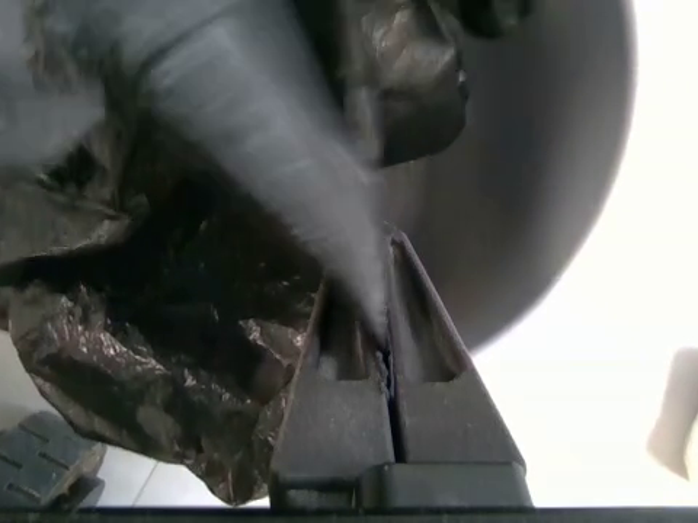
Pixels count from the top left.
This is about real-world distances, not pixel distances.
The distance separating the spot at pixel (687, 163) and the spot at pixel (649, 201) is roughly 4.5 centimetres.
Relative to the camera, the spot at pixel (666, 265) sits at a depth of 40.0 centimetres.
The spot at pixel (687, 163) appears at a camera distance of 40.0 centimetres.
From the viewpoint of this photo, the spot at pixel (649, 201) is 40.0 centimetres away.
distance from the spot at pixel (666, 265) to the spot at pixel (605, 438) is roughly 15.3 centimetres
